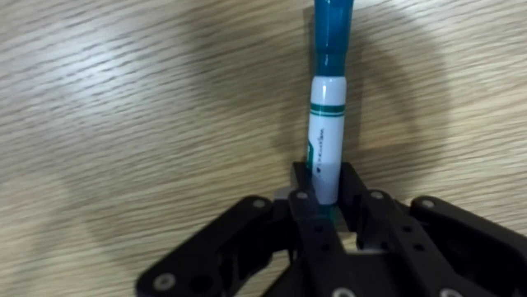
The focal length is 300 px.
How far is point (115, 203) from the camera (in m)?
0.197
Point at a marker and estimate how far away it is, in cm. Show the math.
Position in the image: (321, 125)
Edges: (310, 101), (345, 102)
Apparent span = √((345 - 310)² + (102 - 101)²) = 35 px
True span ≈ 1.6 cm
Distance from the camera = focal length × true span / apparent span = 300 × 1.6 / 35 = 13.7 cm
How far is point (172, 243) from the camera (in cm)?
20.6
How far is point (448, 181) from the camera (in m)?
0.178
